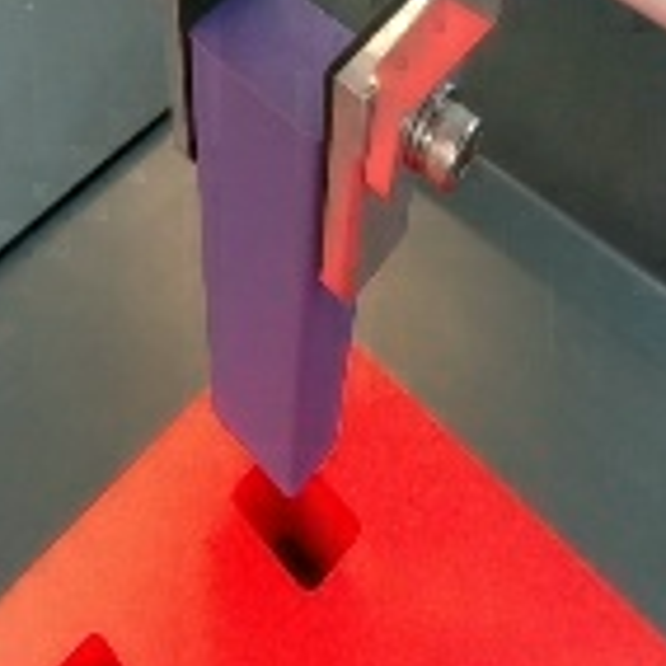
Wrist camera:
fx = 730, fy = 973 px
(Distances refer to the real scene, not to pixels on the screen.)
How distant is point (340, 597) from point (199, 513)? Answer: My estimate is 4.7 cm.
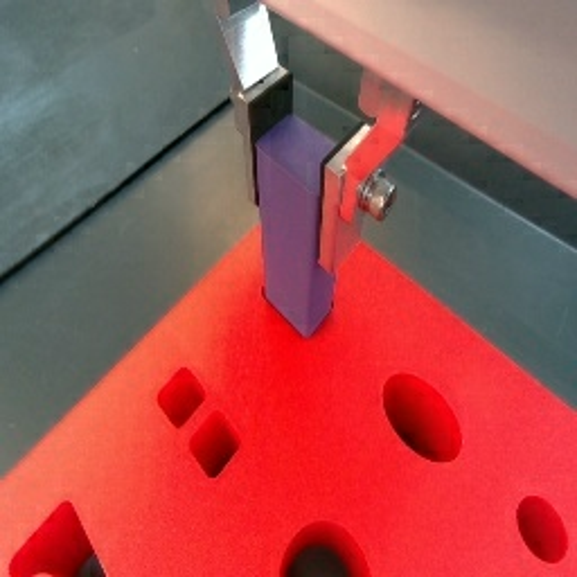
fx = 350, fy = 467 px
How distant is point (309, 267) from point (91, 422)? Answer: My estimate is 11.5 cm.
